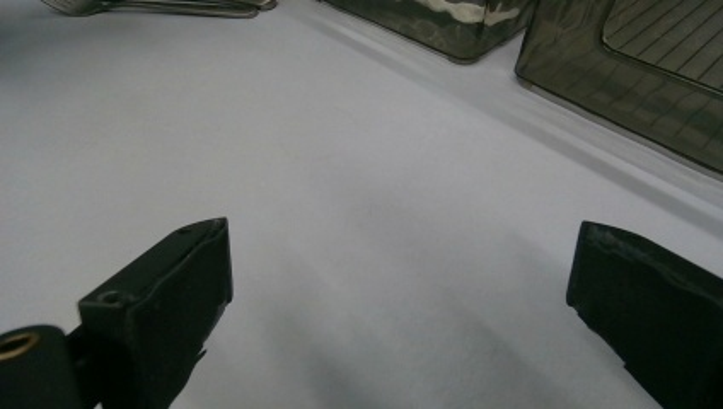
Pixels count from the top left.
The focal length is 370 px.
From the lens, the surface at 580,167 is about 0.16 meters away.
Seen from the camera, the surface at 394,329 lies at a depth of 0.12 meters.
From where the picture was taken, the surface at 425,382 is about 0.11 meters away.
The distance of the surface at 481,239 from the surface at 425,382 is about 0.06 meters.
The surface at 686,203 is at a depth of 0.14 meters.
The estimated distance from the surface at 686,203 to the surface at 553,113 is 0.07 meters.
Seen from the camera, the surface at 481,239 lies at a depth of 0.14 meters.
